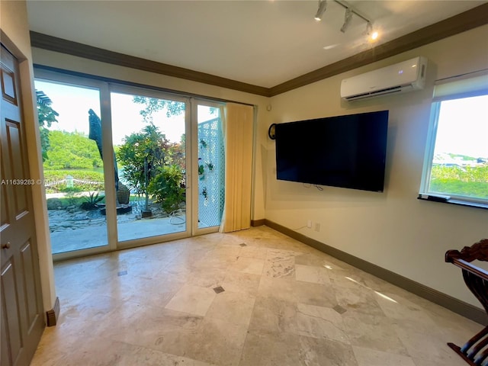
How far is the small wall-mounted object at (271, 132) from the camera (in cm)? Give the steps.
Edges: (272, 123), (271, 140)
True span ≈ 30.5 cm
Apparent span = √((272 - 271)² + (140 - 123)²) = 17 px
Focal length ≈ 210 px
Distance from the camera = focal length × true span / apparent span = 210 × 30.5 / 17 = 376.8 cm
